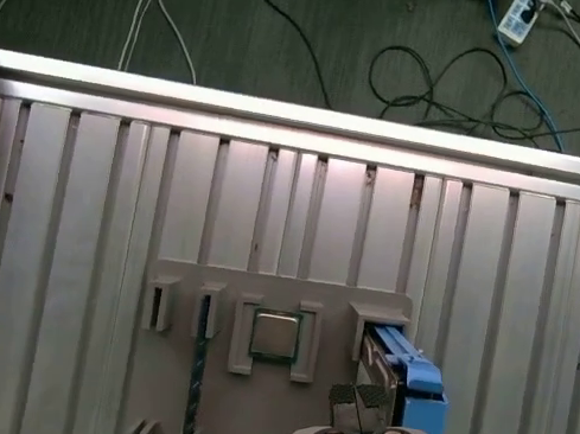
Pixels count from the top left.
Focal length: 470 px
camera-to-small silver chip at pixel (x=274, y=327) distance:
14 inches
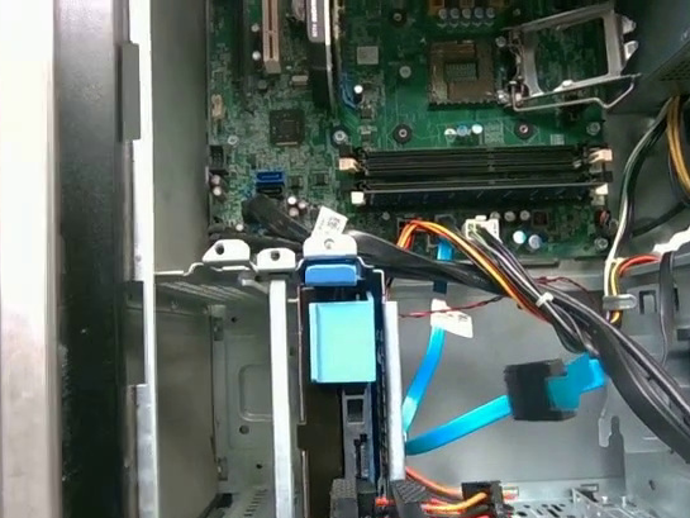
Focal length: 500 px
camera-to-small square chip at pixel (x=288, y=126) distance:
12 inches
